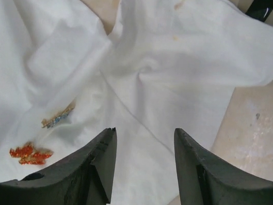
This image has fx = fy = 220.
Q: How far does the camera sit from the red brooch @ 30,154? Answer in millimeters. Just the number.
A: 282
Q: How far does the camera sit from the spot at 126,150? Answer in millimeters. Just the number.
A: 272
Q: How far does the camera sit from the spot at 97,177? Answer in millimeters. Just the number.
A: 93
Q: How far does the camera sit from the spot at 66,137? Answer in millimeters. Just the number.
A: 276
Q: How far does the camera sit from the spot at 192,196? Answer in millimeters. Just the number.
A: 86
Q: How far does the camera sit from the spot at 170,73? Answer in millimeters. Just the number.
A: 249
